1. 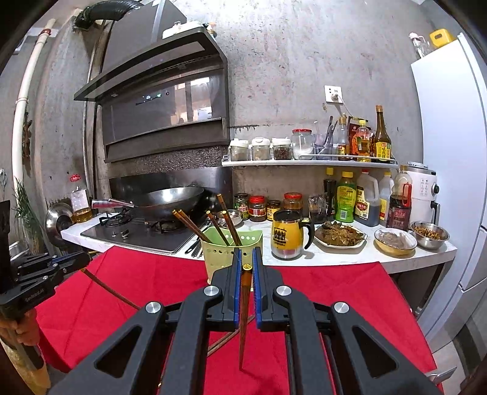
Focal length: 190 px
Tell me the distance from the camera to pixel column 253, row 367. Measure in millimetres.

From the lens, pixel column 253, row 367 is about 224 millimetres away.

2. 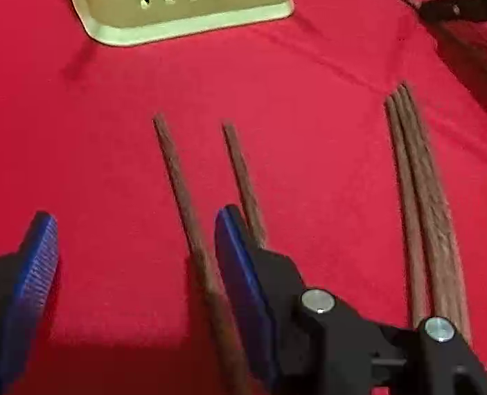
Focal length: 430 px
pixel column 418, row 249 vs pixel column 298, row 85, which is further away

Between pixel column 418, row 249 and pixel column 298, row 85, the more distant from the lens is pixel column 298, row 85.

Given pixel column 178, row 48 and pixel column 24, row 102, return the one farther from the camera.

Of pixel column 178, row 48 and pixel column 24, row 102, the more remote from the camera is pixel column 178, row 48.

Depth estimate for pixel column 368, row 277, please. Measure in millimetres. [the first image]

From the lens, pixel column 368, row 277 is about 401 millimetres away.

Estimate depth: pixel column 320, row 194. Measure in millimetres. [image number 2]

Seen from the camera, pixel column 320, row 194 lies at a depth of 193 millimetres.

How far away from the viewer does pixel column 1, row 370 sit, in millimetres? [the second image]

The estimated depth of pixel column 1, row 370 from the camera is 64 millimetres.

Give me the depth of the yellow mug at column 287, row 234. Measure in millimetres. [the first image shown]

The picture puts the yellow mug at column 287, row 234 at a depth of 522 millimetres.

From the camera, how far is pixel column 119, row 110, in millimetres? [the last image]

The estimated depth of pixel column 119, row 110 from the camera is 190 millimetres.

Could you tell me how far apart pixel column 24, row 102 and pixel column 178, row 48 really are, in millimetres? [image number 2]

distance from pixel column 24, row 102 to pixel column 178, row 48 is roughly 89 millimetres

